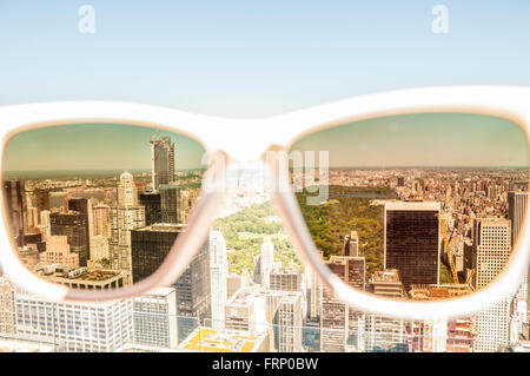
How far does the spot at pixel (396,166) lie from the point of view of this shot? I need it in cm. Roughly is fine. 10 cm
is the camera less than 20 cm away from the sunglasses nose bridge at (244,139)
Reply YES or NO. YES
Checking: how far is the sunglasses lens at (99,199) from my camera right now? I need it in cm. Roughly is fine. 11 cm
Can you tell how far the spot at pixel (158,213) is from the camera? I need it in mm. 110 mm
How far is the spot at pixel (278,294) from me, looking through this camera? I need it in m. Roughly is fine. 0.11 m
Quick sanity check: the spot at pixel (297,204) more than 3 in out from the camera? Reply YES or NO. YES
